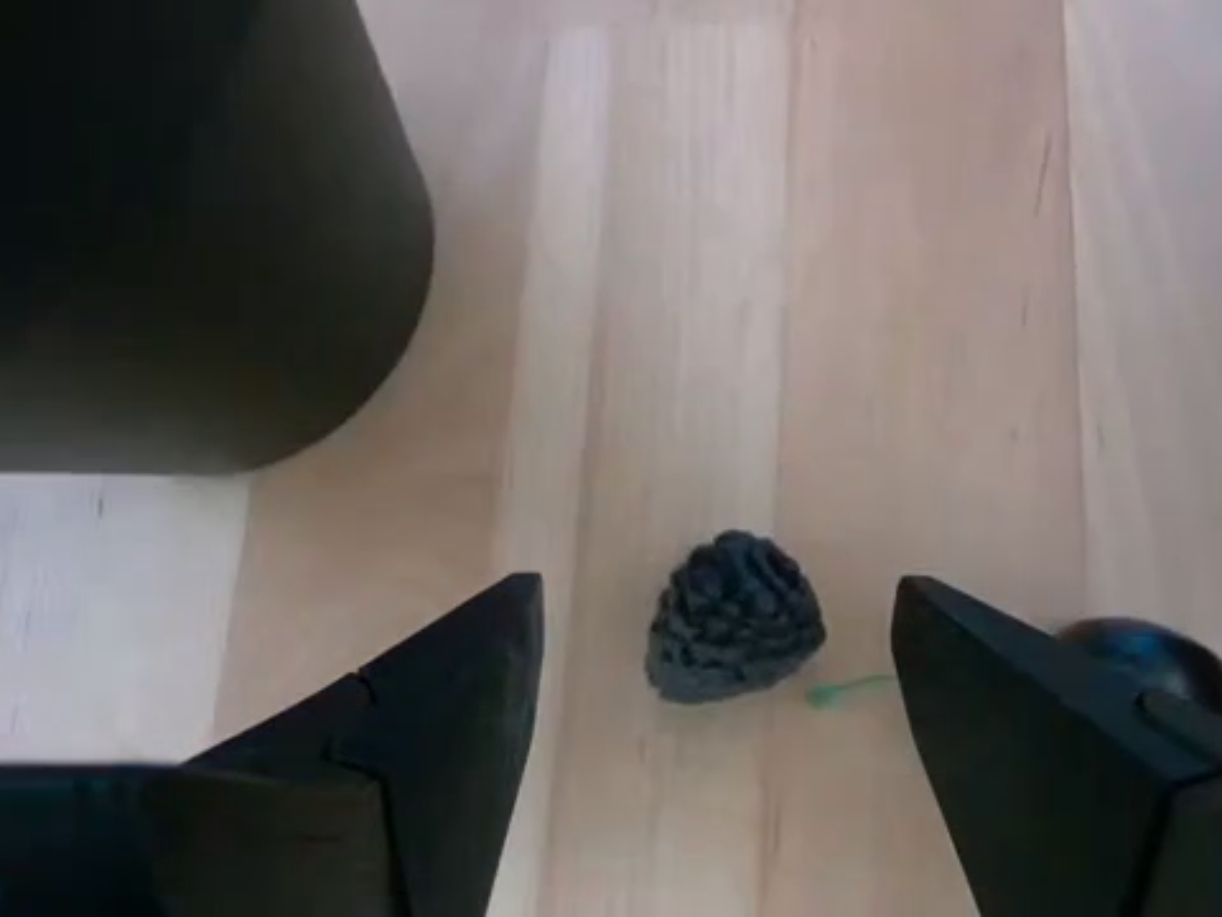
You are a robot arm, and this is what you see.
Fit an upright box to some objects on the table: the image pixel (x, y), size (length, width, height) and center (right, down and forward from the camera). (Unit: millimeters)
dark pine cone: [739, 615], [26, 21, 17], [17, 25, 121] mm

